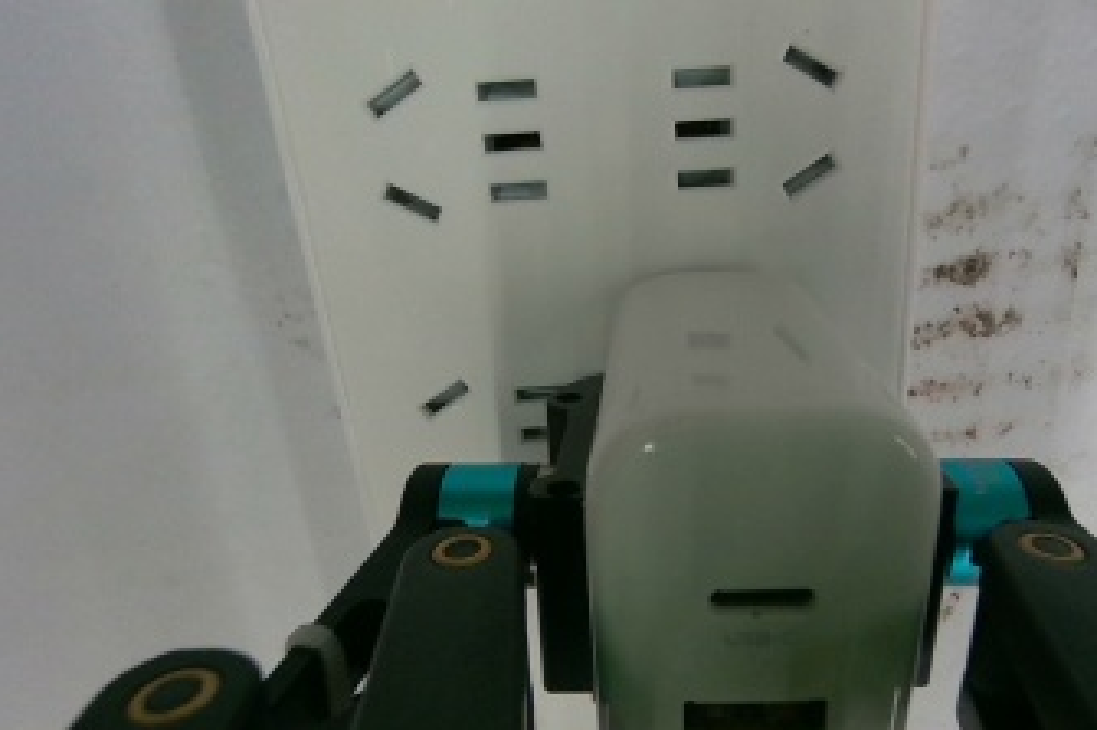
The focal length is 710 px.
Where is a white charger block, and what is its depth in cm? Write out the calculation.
Location: (761, 495)
Opposite edges: (587, 528), (934, 528)
Apparent size = 934 − 587 = 347 px
Real size ≈ 3.1 cm
Distance = focal length × real size ÷ apparent size = 710 × 3.1 ÷ 347 = 6.3 cm
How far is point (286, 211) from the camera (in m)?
0.12
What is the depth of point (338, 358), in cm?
10.3
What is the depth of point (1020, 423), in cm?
14.5
